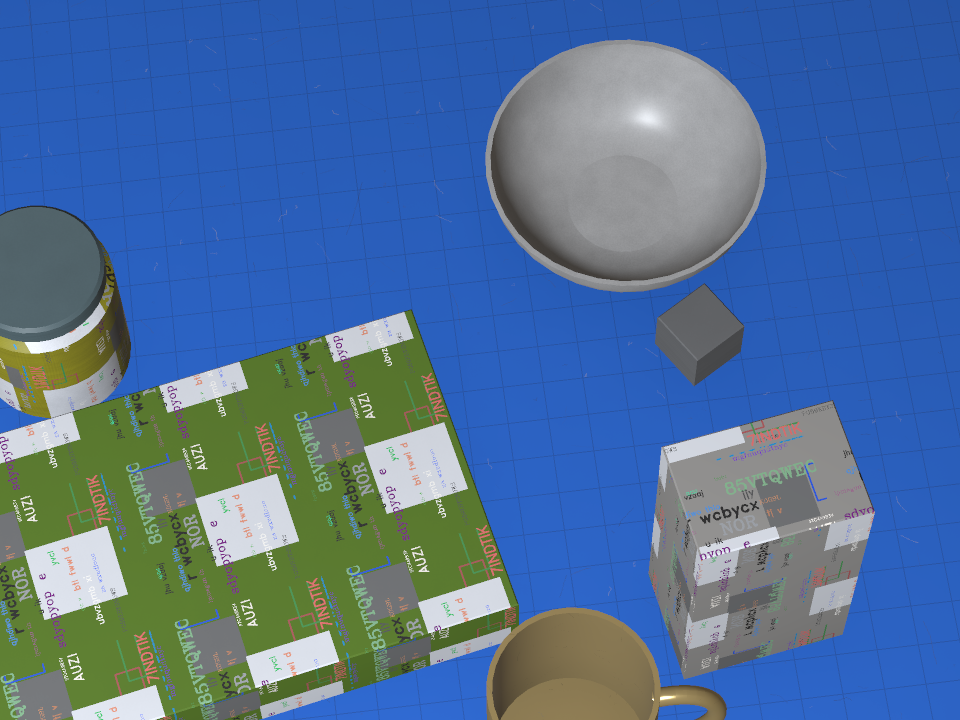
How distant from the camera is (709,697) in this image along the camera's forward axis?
164.5 cm

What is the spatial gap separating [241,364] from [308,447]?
0.06 m

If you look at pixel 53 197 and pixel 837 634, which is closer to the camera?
pixel 837 634

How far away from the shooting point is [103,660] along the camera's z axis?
5.546ft

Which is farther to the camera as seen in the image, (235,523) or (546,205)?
(546,205)

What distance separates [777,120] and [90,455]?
0.46 m

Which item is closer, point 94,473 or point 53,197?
point 94,473

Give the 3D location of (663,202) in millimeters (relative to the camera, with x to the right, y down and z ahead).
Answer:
(107, -92, 1859)

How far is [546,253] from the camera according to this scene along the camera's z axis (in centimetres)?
182.6

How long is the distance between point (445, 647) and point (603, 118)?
13.57 inches

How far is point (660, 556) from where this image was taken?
1704mm

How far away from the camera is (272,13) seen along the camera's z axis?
192.2cm

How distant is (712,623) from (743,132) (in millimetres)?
318

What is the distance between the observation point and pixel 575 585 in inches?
69.34

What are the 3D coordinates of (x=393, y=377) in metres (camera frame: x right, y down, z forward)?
(-0.048, 0.010, 1.760)

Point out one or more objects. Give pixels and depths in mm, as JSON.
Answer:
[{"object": "block", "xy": [699, 334], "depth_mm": 1788}]

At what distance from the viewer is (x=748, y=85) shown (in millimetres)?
1897

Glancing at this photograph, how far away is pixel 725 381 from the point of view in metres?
1.81
